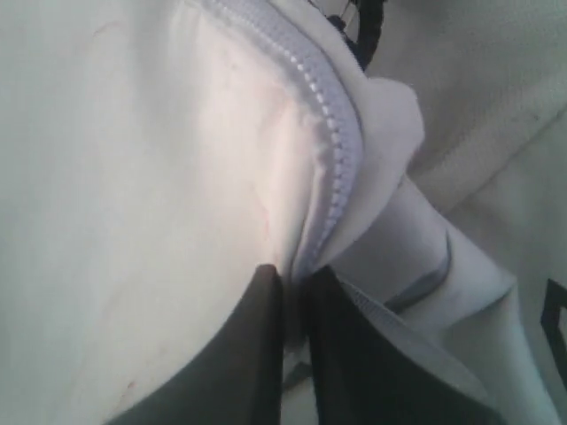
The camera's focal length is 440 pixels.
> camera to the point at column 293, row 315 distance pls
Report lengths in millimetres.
102 mm
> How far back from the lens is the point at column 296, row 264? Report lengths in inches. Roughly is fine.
4 in
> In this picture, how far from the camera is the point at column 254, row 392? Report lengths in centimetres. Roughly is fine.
7 cm
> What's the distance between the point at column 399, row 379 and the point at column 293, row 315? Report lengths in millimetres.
38 mm
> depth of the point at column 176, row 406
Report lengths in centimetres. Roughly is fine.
6 cm
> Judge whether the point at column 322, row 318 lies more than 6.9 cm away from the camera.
yes
